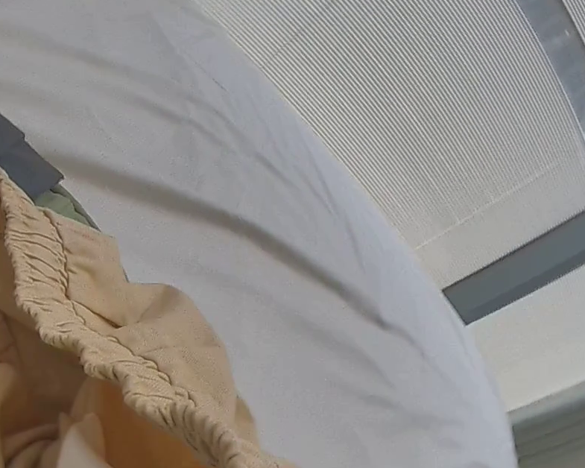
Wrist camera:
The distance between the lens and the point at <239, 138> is 59.0 cm.
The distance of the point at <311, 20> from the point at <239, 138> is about 62.4 cm.
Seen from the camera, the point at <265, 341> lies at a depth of 36.0 cm.
